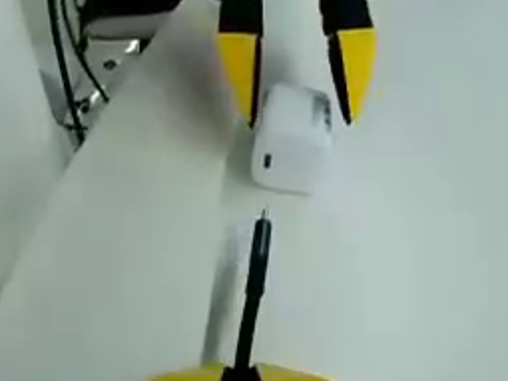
Please tell me how long the white charger adapter is.
A) 4cm
B) 5cm
B)
I'm curious how wide the white charger adapter is.
A) 7cm
B) 2cm
C) 4cm
C)
How far is the white charger adapter from me, looking through this camera?
A) 12cm
B) 7cm
C) 19cm
D) 33cm
C)
